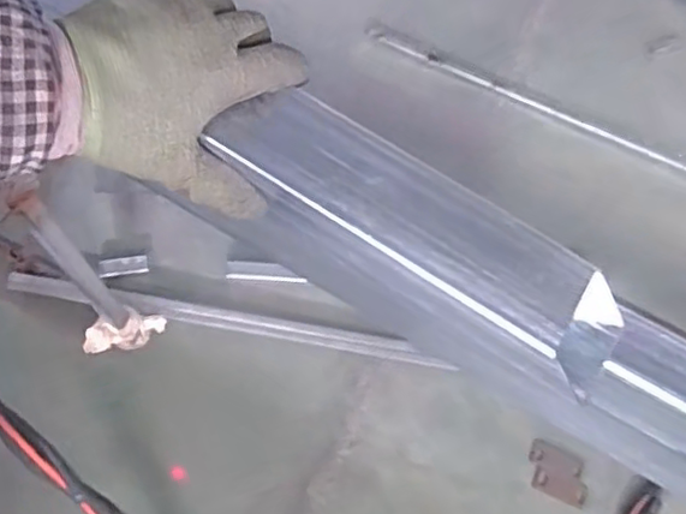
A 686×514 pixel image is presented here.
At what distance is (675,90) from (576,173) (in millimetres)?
281

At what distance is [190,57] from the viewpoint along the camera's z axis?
376 millimetres

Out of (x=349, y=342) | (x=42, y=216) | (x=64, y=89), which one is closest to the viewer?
(x=64, y=89)

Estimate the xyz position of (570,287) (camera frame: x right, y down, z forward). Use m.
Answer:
(0.117, 0.016, 0.432)

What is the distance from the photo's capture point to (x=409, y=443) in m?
1.318

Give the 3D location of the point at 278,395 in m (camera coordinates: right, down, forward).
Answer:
(-0.120, 0.241, 1.298)

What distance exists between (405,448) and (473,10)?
0.893m

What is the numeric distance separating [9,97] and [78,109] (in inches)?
1.65

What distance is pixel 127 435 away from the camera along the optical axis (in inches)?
48.58

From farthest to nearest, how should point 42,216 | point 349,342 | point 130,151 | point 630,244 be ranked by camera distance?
point 630,244 → point 349,342 → point 42,216 → point 130,151

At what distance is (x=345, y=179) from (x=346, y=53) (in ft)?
3.772

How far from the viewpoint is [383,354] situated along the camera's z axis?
4.364 feet

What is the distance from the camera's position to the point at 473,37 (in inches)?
61.95

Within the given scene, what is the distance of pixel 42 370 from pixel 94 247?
0.245 meters

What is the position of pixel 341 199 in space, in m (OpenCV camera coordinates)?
(-0.003, -0.032, 0.419)

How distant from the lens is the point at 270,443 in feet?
4.196

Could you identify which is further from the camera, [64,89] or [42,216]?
[42,216]

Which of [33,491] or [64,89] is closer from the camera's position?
[64,89]

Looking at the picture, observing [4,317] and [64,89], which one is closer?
[64,89]

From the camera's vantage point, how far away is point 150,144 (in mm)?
385

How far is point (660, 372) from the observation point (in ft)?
1.547

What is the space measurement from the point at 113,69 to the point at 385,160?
0.162 m

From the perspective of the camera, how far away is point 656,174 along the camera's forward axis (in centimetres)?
154.2
